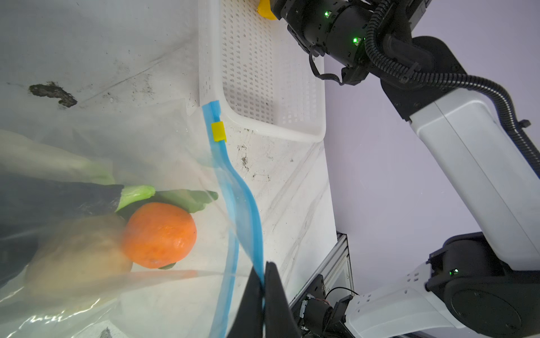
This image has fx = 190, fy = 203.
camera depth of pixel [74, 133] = 0.20 metres
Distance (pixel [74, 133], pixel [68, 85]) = 0.05 metres
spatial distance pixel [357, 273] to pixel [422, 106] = 0.70 metres
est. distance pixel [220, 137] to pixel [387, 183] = 0.60 metres
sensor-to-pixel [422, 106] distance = 0.19 metres
